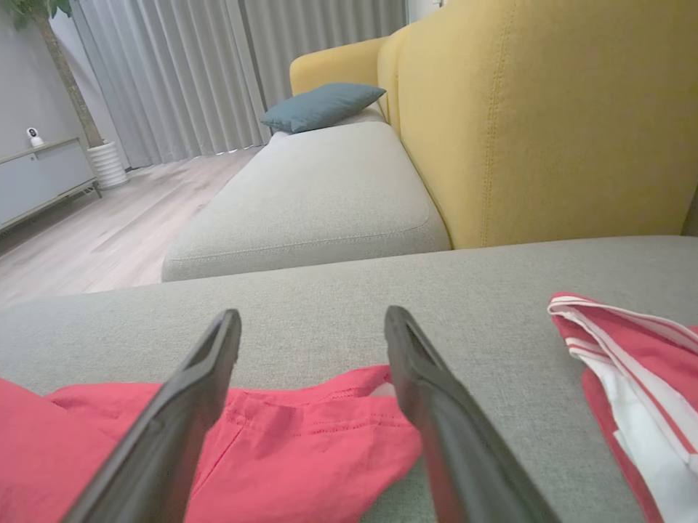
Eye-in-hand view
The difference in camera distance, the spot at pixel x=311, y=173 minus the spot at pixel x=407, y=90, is -0.28 metres.
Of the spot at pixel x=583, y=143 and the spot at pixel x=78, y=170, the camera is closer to the spot at pixel x=583, y=143.
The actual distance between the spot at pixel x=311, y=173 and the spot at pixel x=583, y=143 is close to 0.58 metres.
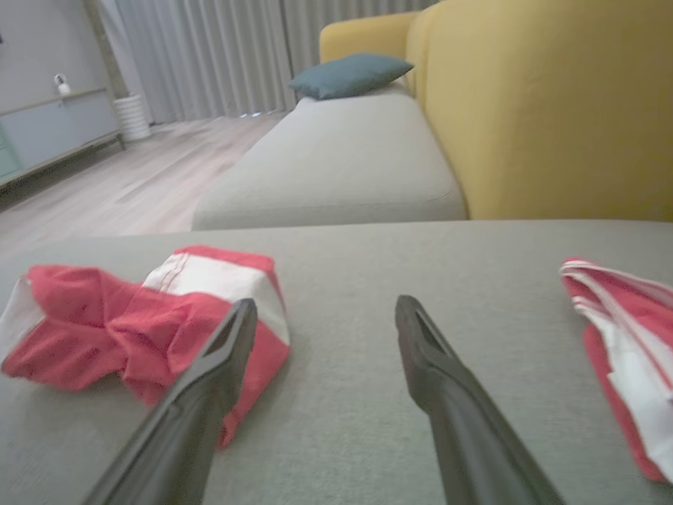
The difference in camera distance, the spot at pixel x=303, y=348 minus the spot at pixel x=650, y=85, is -0.17 metres.
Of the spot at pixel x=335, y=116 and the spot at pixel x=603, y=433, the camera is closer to the spot at pixel x=603, y=433.
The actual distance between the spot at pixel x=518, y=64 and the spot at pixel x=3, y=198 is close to 2.92 metres.
